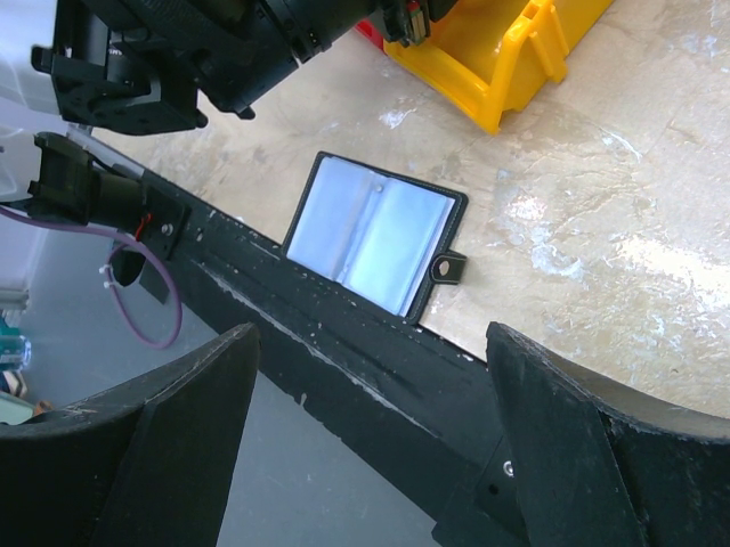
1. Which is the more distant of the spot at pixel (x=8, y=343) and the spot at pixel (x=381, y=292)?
the spot at pixel (x=8, y=343)
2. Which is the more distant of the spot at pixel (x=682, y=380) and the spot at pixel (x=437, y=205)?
the spot at pixel (x=437, y=205)
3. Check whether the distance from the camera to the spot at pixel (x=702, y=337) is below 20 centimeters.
no
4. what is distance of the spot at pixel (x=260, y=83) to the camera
~25.8 centimeters
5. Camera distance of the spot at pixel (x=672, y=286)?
~25.1 centimeters
